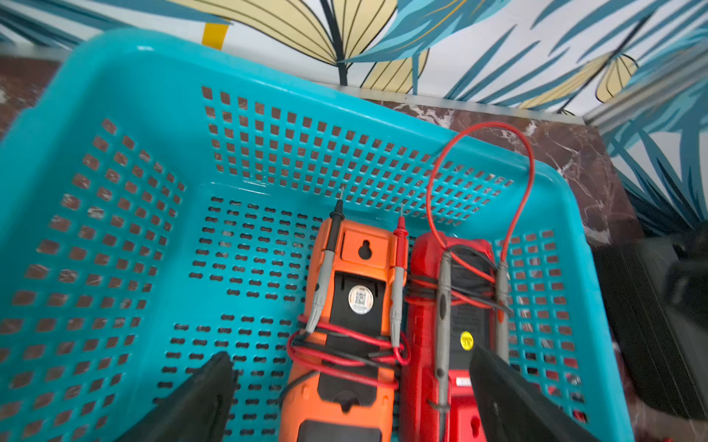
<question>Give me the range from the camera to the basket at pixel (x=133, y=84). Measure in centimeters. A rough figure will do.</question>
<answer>14 centimeters.</answer>
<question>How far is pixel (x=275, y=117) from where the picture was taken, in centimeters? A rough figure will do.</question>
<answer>17 centimeters from the camera.</answer>
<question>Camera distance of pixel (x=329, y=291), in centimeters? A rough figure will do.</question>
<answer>Somewhere near 19 centimeters.</answer>
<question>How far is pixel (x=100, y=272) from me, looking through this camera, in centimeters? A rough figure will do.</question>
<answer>14 centimeters from the camera.</answer>
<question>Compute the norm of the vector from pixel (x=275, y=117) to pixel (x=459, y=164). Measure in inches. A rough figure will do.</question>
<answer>Approximately 6 inches.</answer>
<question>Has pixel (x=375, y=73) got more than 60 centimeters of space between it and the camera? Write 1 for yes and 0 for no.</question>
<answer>0</answer>
